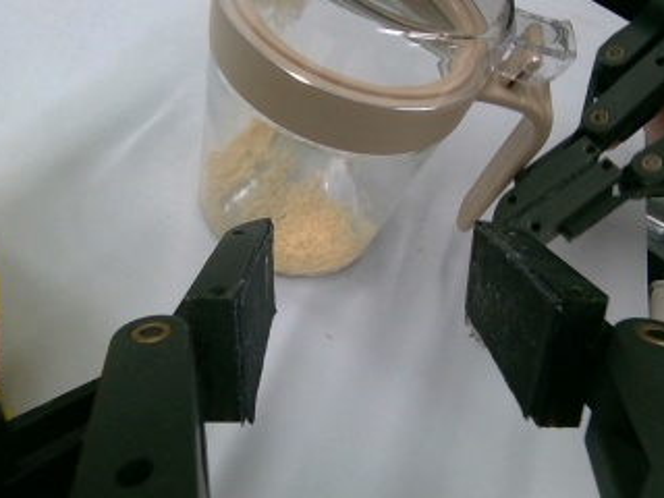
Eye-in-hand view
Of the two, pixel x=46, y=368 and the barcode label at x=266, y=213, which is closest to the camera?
not in the image

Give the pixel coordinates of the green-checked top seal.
not found

